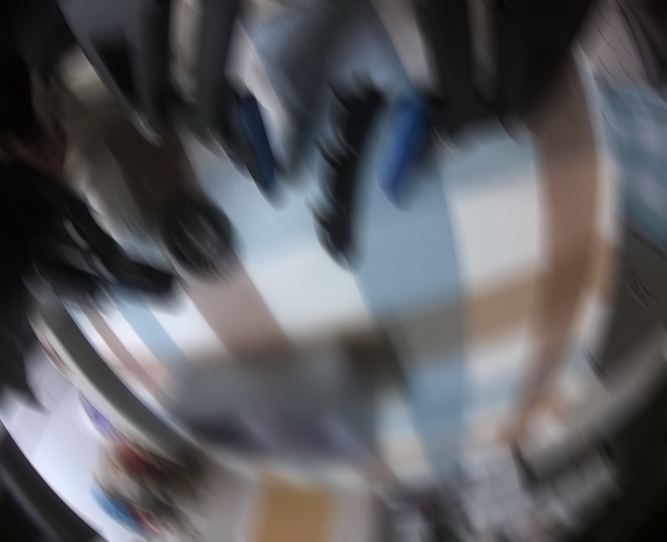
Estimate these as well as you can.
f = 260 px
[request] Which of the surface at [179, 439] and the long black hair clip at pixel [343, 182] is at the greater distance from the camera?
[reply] the surface at [179, 439]
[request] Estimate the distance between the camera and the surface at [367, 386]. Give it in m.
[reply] approx. 0.184 meters
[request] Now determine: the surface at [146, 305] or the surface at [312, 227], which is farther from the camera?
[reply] the surface at [146, 305]
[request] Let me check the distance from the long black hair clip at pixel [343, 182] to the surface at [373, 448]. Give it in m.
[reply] approx. 0.181 meters
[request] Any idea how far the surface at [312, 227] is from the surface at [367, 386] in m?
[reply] approx. 0.133 meters
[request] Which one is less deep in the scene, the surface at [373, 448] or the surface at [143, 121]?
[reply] the surface at [143, 121]
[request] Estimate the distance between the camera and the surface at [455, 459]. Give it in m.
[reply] approx. 0.292 meters
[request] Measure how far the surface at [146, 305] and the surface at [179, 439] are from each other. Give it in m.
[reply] approx. 0.453 meters
